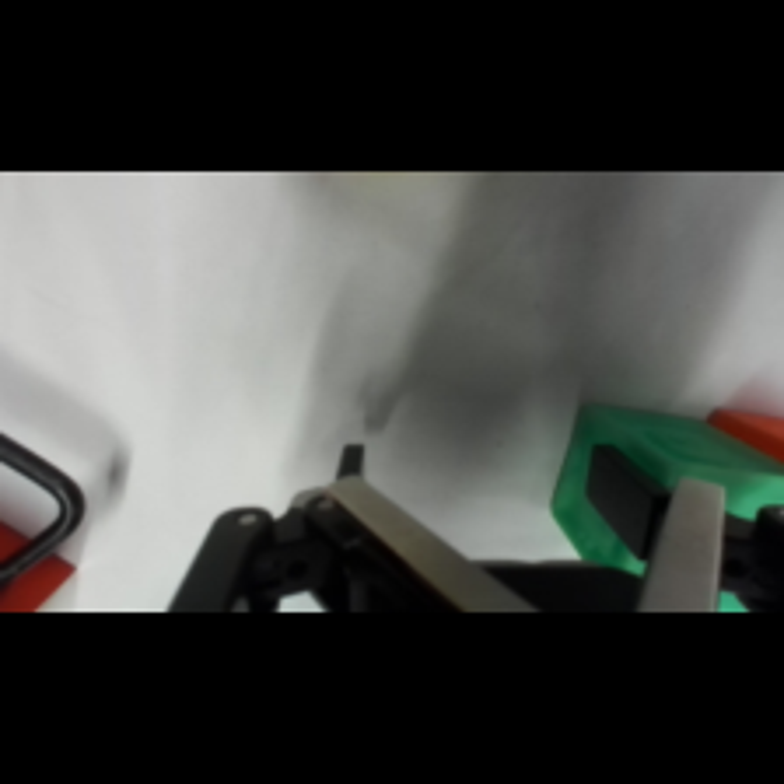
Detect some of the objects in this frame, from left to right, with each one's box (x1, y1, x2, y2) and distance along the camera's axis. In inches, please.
1. black wire handle: [0, 434, 84, 584]; 6.1 in
2. green block: [553, 406, 784, 574]; 5.2 in
3. red block: [710, 410, 784, 462]; 6.0 in

